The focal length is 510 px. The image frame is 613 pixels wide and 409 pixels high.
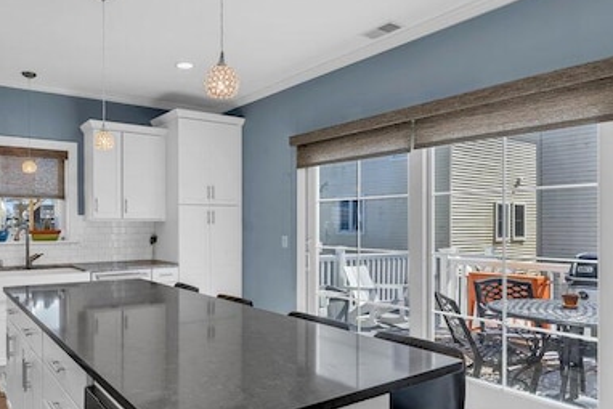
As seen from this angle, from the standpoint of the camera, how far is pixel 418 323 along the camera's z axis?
376 centimetres

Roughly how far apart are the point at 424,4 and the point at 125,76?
8.70ft

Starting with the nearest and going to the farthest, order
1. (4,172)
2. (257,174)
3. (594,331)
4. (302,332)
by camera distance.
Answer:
(302,332) → (594,331) → (4,172) → (257,174)

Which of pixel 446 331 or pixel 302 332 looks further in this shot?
pixel 446 331

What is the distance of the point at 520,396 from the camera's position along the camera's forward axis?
3227 millimetres

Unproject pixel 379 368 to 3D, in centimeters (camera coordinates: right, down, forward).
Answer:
(21, 48, 153)

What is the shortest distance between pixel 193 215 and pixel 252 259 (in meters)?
0.78

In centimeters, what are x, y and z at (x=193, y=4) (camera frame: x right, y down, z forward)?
(-73, -127, 324)

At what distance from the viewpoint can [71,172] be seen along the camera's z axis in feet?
16.1

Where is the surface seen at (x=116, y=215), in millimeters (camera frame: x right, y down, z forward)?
(-1911, 112, 4911)

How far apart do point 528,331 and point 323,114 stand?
2310 mm

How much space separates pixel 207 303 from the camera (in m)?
2.54

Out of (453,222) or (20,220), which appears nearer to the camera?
(453,222)

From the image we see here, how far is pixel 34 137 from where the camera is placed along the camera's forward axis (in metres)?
4.71

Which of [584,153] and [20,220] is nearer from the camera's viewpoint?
[584,153]

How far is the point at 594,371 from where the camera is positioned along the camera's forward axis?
9.73ft

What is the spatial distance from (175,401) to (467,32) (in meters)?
3.10

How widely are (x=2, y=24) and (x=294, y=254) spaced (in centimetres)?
301

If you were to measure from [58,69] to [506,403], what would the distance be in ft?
14.1

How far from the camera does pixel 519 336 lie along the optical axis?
10.8 ft

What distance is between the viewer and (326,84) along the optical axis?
4.51 metres

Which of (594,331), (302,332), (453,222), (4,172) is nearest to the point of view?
(302,332)

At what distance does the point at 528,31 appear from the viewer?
3.22 m
